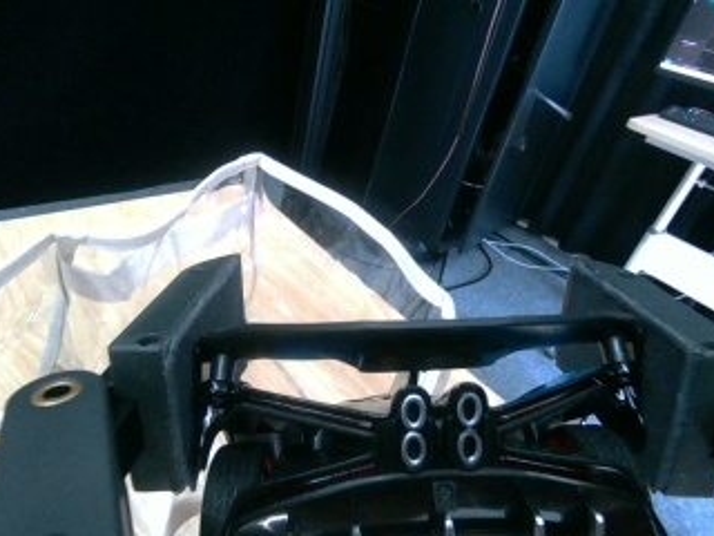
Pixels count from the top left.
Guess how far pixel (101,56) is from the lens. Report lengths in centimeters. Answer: 115.9 centimeters.
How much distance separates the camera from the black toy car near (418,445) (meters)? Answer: 0.068 meters.
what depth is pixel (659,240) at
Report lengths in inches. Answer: 61.8 inches.
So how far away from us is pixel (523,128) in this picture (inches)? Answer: 61.0 inches.
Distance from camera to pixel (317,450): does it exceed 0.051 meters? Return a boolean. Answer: True
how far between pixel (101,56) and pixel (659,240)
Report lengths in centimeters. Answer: 170.2 centimeters.
